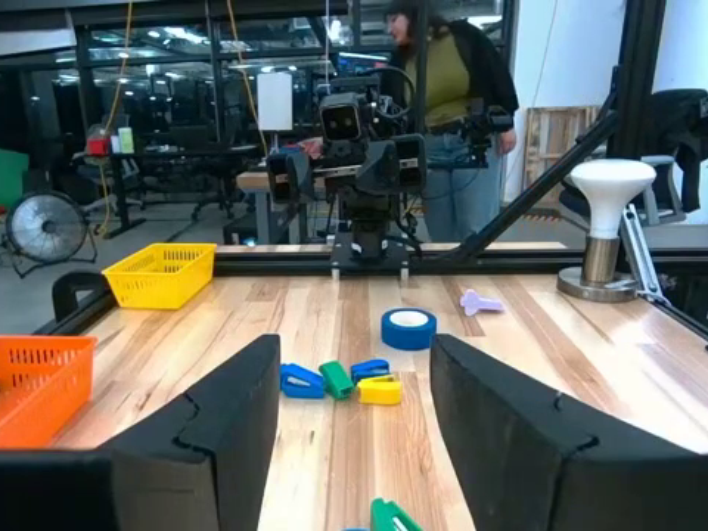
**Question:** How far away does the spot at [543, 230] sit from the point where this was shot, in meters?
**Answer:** About 3.627 meters.

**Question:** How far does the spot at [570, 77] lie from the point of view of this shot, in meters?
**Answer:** About 4.488 meters.

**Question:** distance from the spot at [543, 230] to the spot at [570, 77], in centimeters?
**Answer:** About 177.8 centimeters.

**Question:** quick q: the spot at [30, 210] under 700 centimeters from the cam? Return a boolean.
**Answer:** True

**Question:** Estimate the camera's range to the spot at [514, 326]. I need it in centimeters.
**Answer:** About 58.3 centimeters.

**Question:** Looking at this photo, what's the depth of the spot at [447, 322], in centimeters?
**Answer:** About 59.7 centimeters.

